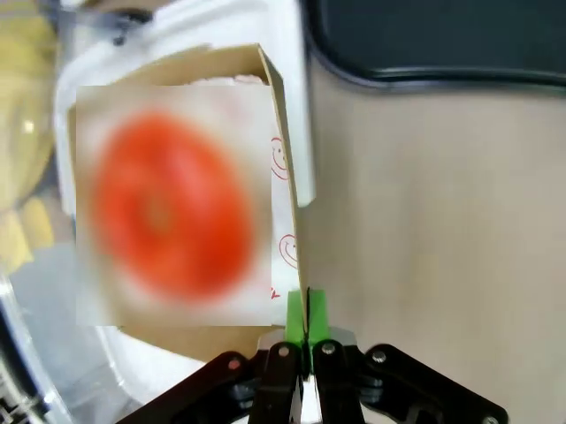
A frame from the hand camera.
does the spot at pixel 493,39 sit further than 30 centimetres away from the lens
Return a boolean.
False

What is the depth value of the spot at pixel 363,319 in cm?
~26.4 centimetres

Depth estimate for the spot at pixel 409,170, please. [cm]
~22.1 centimetres

